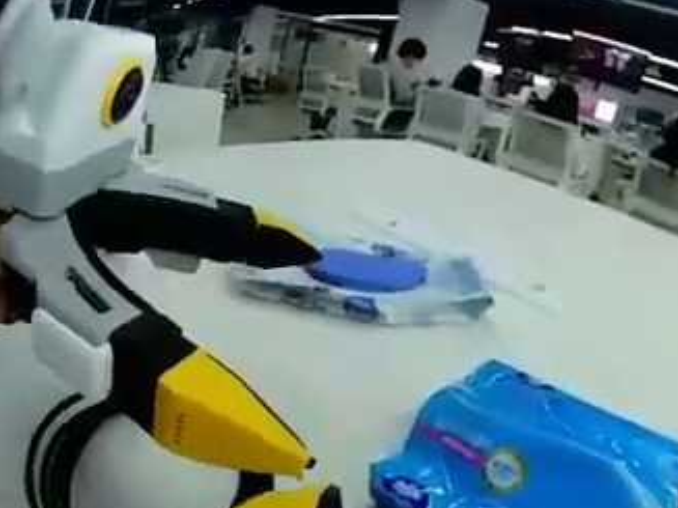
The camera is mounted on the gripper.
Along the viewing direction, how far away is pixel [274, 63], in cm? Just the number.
545
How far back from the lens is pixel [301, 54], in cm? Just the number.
542
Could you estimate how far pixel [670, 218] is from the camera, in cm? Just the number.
206
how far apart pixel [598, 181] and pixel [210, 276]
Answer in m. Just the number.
3.08
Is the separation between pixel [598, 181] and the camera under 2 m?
No.
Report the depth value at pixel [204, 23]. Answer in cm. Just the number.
523
